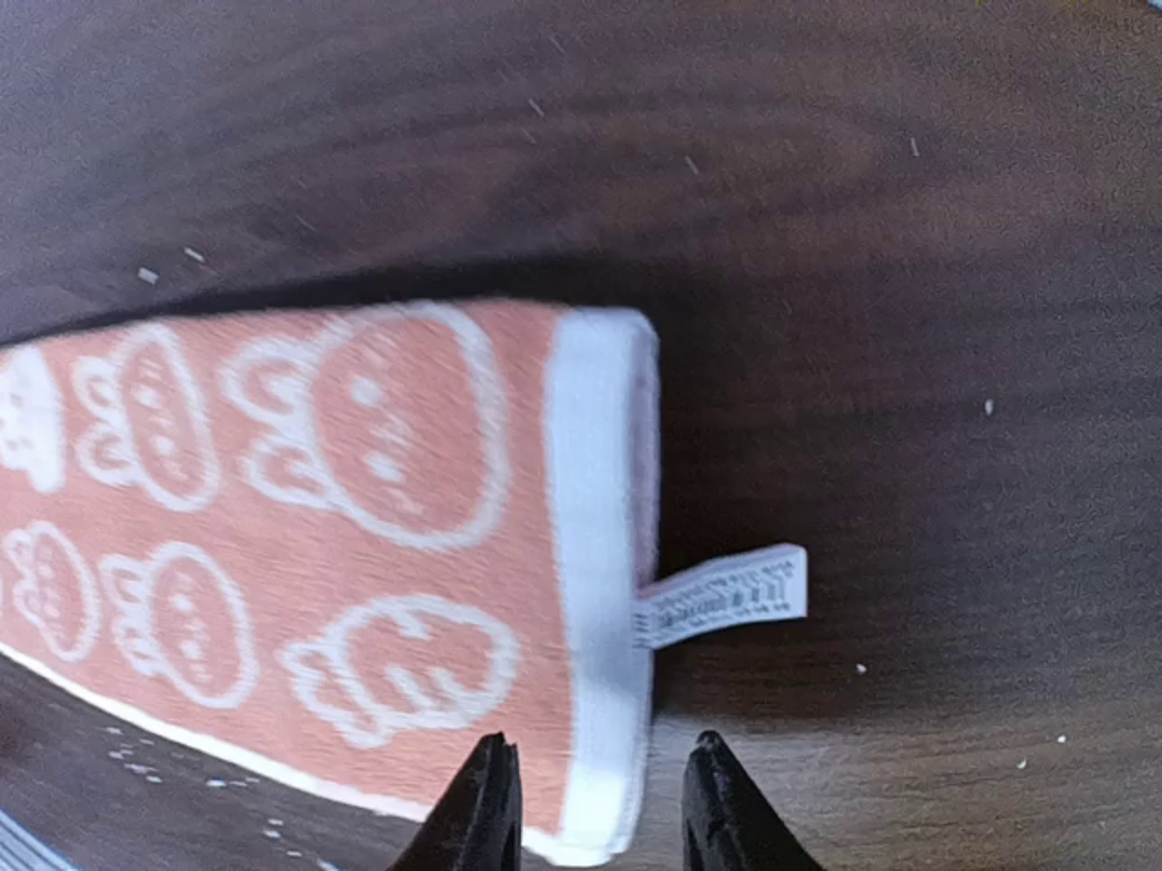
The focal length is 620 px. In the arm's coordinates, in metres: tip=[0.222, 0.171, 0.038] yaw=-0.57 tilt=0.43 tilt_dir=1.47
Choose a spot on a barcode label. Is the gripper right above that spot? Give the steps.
Barcode label: pixel (759, 585)
Where the gripper would land: (619, 711)
Offset right in the image ≈ 0.026 m
Offset up in the image ≈ 0.025 m
Image right, in the arm's axes = (cos(yaw), sin(yaw)) = (cos(-0.57), sin(-0.57)) = (0.842, -0.540)
Image up, in the arm's axes = (-sin(yaw), cos(yaw)) = (0.540, 0.842)
Move = offset right × image right + offset up × image up = 0.026 × (0.842, -0.540) + 0.025 × (0.540, 0.842) = (0.035, 0.007) m
Goal = tip + move = (0.222, 0.171) + (0.035, 0.007) = (0.257, 0.178) m
Length of the move = √(0.035² + 0.007²) = 0.036 m
Lined up (within 0.02 m)? 0.036 ≥ 0.02, so no
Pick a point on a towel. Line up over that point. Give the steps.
Towel: pixel (324, 545)
Where the gripper would land: (619, 711)
Offset right in the image ≈ -0.064 m
Offset up in the image ≈ 0.031 m
Image right, in the arm's axes = (cos(yaw), sin(yaw)) = (cos(-0.57), sin(-0.57)) = (0.842, -0.540)
Image up, in the arm's axes = (-sin(yaw), cos(yaw)) = (0.540, 0.842)
Move = offset right × image right + offset up × image up = -0.064 × (0.842, -0.540) + 0.031 × (0.540, 0.842) = (-0.037, 0.061) m
Goal = tip + move = (0.222, 0.171) + (-0.037, 0.061) = (0.185, 0.232) m
Length of the move = √((-0.037)² + 0.061²) = 0.071 m
Lined up before the move (within 0.02 m)? 0.071 ≥ 0.02, so no
